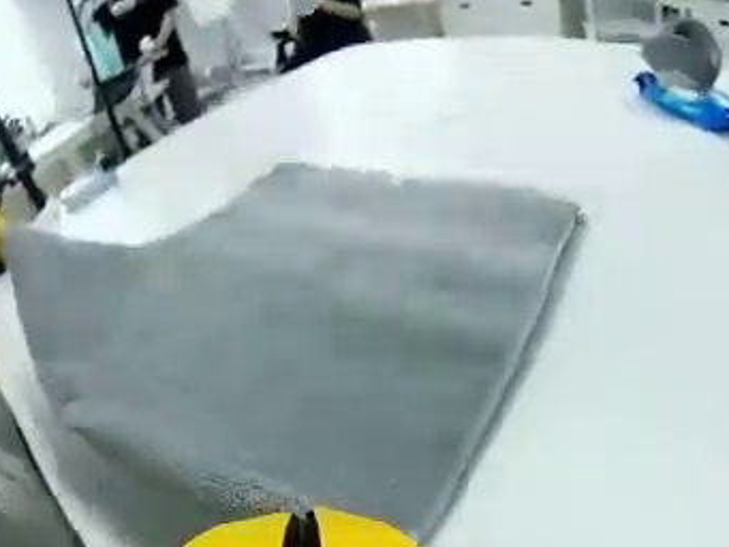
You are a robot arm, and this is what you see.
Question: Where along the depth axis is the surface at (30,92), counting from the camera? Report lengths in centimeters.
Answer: About 324.9 centimeters from the camera.

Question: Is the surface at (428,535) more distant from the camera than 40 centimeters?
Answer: no

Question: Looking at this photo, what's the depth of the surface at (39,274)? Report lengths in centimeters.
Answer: I'd say 25.0 centimeters.

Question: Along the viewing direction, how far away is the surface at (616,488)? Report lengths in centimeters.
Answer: The depth is 16.3 centimeters.

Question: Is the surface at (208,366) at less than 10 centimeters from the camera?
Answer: no

